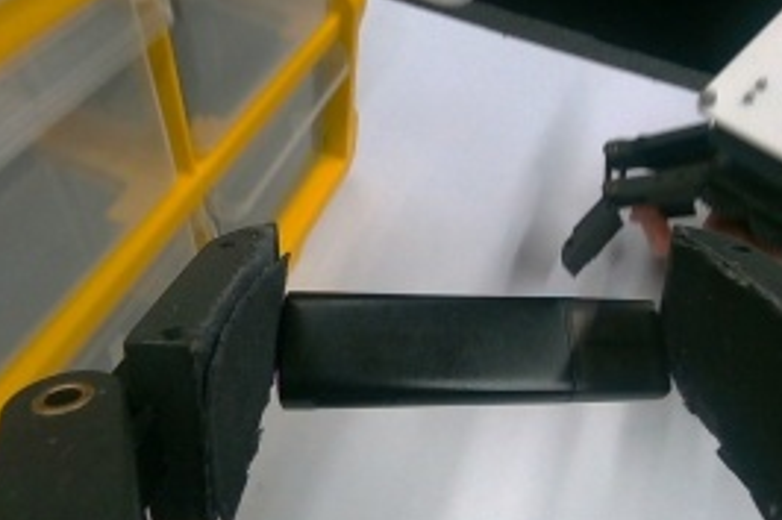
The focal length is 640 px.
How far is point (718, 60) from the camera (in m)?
1.413
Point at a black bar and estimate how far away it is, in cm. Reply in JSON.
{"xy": [377, 351], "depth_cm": 8.6}
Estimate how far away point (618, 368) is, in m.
0.088
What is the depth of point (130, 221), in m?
0.210
